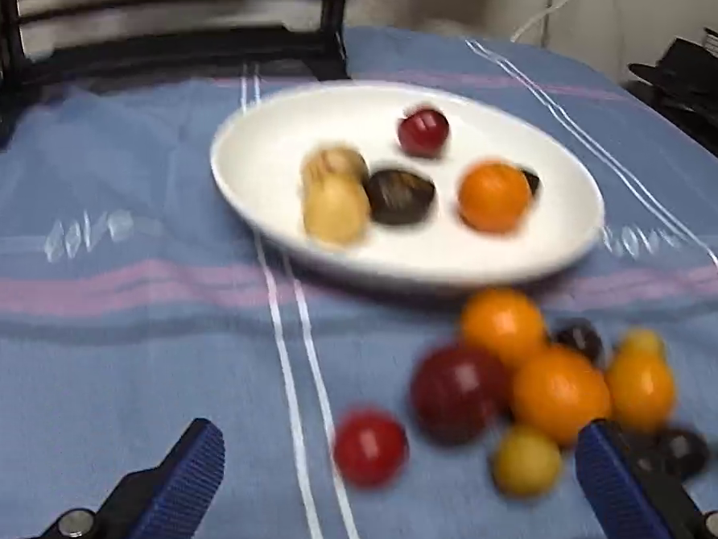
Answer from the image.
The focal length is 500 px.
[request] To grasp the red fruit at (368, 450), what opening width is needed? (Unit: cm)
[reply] approximately 2.6 centimetres
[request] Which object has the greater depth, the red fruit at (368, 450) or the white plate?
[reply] the white plate
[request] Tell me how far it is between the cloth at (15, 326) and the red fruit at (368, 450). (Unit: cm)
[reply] approximately 18.6 centimetres
